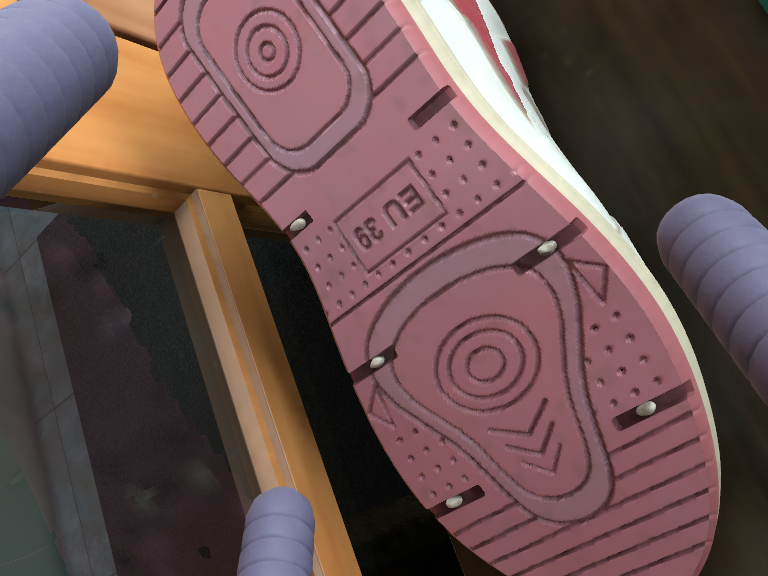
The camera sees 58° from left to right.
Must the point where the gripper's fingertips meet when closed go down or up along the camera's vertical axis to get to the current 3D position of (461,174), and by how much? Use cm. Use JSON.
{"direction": "up", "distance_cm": 3.2}

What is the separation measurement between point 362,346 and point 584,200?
84 mm

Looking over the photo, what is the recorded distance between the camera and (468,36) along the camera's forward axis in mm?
235

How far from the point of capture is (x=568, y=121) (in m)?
0.269

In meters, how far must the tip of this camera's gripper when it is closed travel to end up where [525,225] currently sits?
0.072

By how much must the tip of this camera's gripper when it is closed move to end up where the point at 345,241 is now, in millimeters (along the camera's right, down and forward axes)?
(-7, -14, 80)

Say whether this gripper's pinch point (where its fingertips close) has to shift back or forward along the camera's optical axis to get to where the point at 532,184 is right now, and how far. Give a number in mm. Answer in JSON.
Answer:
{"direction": "forward", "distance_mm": 50}

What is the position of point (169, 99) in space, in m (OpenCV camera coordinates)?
(-0.097, -0.085, 0.311)

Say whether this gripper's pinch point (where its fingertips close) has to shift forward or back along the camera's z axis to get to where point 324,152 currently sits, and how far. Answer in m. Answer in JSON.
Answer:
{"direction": "forward", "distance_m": 0.074}

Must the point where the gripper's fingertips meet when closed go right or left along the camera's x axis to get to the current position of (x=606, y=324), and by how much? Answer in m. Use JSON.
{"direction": "right", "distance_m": 0.067}

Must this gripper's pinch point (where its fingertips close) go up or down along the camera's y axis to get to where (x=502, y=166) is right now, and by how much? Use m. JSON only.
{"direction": "up", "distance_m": 0.033}

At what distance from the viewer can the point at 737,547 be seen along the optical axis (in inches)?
9.02

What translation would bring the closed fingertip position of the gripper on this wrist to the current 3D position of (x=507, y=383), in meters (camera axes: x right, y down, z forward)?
(0.043, 0.030, 0.067)

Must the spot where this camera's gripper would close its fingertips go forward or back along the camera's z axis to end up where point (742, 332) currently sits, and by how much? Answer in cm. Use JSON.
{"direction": "back", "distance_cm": 4.0}

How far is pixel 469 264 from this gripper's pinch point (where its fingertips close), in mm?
70

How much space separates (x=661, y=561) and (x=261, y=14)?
20.8 centimetres

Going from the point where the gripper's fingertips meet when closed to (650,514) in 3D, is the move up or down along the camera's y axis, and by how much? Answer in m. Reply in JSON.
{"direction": "down", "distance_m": 0.068}

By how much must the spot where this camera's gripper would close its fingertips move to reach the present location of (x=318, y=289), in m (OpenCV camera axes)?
(-0.017, 0.001, 0.088)

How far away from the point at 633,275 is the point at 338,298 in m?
0.092

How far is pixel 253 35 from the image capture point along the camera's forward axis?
0.217m
